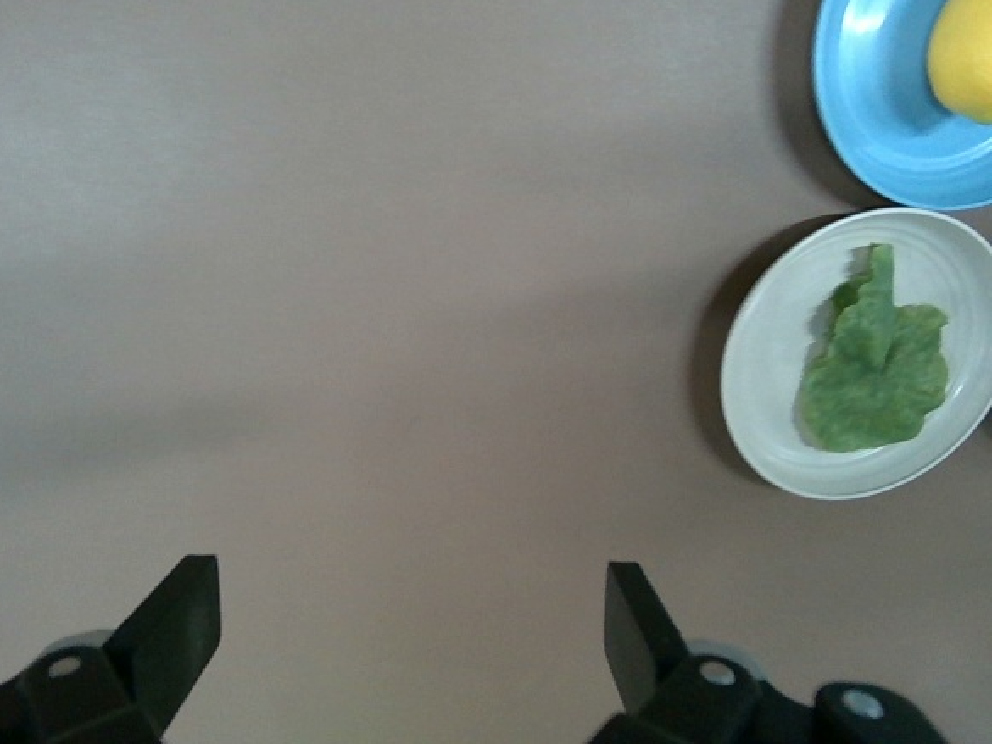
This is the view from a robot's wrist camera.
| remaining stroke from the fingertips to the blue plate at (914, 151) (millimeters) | 253 |
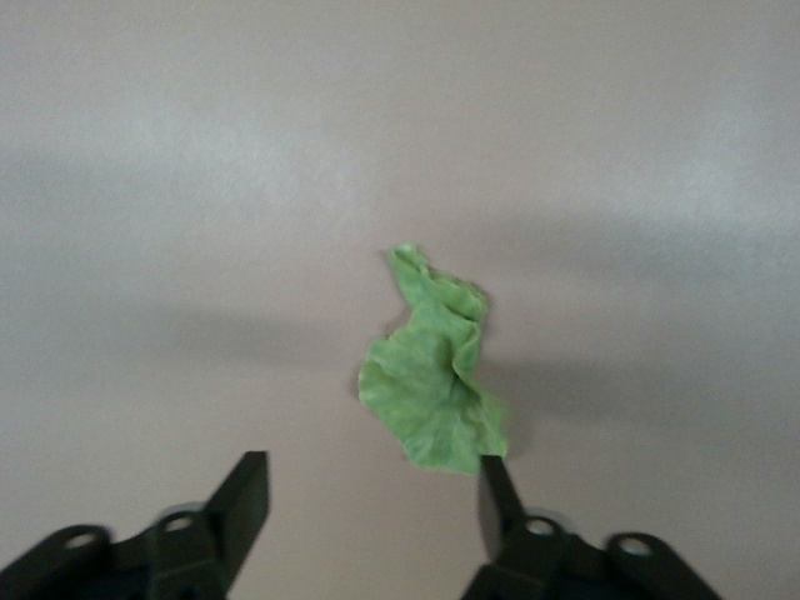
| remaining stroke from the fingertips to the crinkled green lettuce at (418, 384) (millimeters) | 137 |
